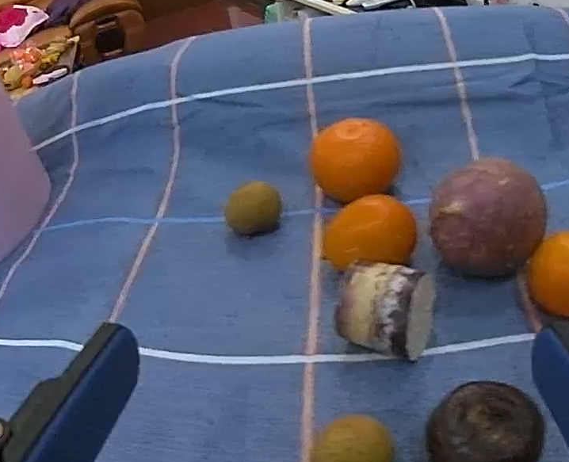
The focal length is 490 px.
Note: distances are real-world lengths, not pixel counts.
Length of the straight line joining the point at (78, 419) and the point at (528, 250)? 16.5 centimetres
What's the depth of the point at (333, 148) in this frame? 23.8 centimetres
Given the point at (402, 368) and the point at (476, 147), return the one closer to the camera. The point at (402, 368)
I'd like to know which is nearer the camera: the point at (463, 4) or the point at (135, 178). The point at (135, 178)
